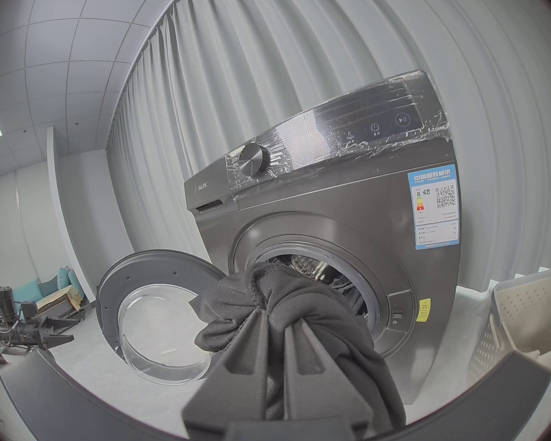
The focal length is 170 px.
Point (200,163) is how far from the camera?
A: 66.0 cm
B: 115.7 cm
C: 202.6 cm
Answer: B
How far from the camera would you say point (387,271) is?
A: 24.8 cm
B: 11.9 cm
Answer: A
Tell me by how much point (161,129) is farther from the camera than point (138,257).
A: 92.1 cm
B: 174.4 cm
C: 48.7 cm
D: 25.7 cm
Answer: A
Between point (200,163) and point (161,129), what's the distance?
A: 66.8 cm
B: 40.9 cm
Answer: A
Compute the depth of point (132,242) in camera coordinates.
A: 111.9 cm
B: 224.5 cm
C: 158.5 cm
D: 318.0 cm
Answer: D
